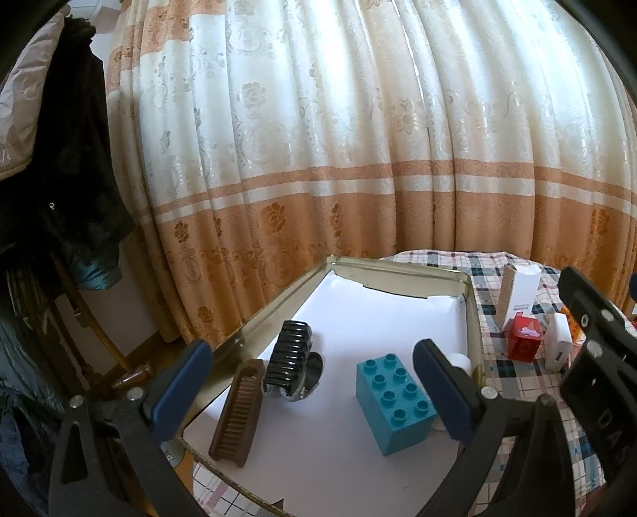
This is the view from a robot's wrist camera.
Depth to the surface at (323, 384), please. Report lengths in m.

~0.195 meters

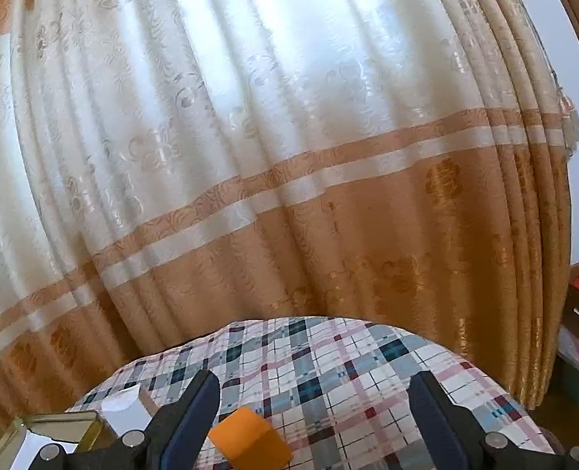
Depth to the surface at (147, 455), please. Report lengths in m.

~0.061 meters

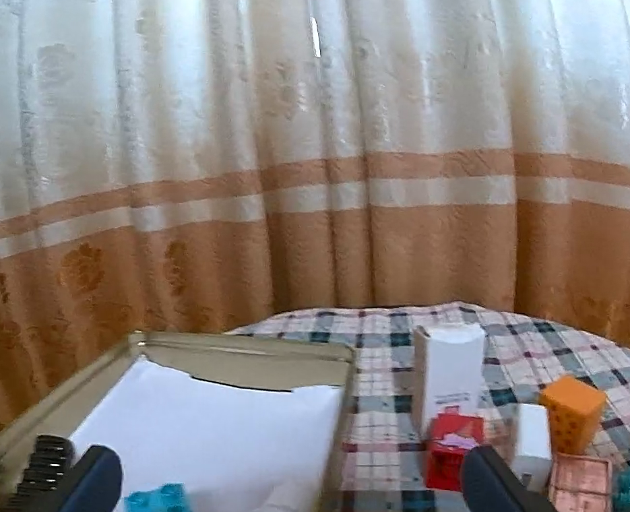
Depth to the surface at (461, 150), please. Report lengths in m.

~0.468 meters

